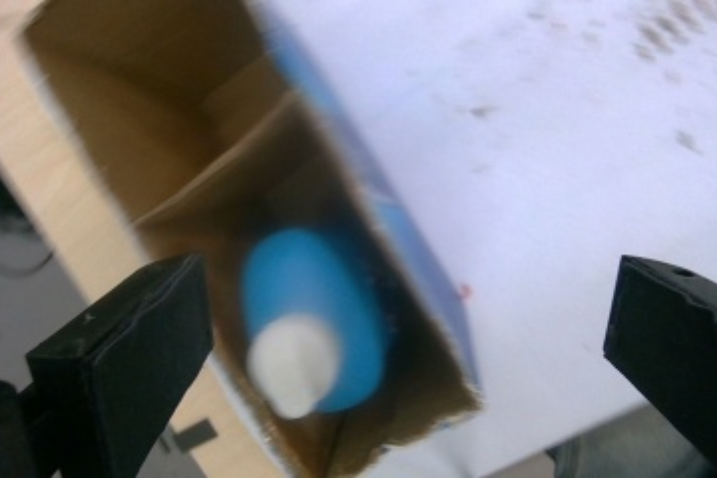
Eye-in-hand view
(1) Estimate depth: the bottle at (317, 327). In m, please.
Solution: The bottle at (317, 327) sits about 0.160m away.
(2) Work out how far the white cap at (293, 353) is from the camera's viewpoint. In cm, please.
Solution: The white cap at (293, 353) sits about 14.9cm away.
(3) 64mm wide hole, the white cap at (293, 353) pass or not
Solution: yes
